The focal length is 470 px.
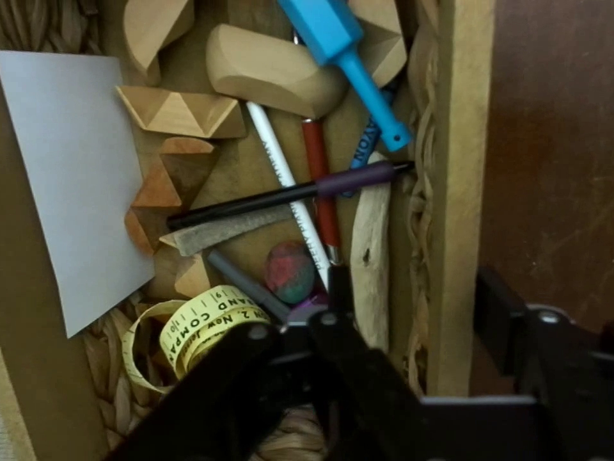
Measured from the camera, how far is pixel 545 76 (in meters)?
0.220

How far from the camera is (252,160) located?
10.47 inches

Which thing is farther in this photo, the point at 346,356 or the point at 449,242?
the point at 449,242

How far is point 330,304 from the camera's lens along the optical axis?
13.7cm

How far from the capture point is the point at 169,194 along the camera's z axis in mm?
262

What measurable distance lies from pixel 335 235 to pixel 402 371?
94 millimetres

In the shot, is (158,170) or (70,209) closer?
(70,209)

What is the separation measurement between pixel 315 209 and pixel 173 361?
11.5 cm

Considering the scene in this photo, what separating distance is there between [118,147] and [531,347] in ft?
0.748

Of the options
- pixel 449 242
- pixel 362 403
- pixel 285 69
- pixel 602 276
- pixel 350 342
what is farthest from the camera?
pixel 602 276

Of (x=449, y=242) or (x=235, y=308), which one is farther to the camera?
(x=235, y=308)

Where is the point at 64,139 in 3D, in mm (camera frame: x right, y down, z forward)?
(-113, -43, 225)

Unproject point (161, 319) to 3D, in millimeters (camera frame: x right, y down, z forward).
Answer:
(-86, 53, 283)

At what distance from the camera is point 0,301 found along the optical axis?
19.9 centimetres

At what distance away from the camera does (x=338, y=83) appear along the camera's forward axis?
23.1cm

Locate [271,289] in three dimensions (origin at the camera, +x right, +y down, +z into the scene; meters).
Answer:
(-0.021, 0.035, 0.280)

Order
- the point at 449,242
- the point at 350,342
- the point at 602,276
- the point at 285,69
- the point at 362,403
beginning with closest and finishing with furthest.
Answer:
1. the point at 362,403
2. the point at 350,342
3. the point at 449,242
4. the point at 285,69
5. the point at 602,276

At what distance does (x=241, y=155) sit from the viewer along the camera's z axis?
0.873 ft

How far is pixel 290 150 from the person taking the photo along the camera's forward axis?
0.853ft

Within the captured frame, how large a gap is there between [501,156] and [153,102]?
18.1 centimetres

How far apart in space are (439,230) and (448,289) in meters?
0.021

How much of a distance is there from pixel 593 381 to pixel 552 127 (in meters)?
0.172

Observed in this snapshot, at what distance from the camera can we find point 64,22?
0.227 m
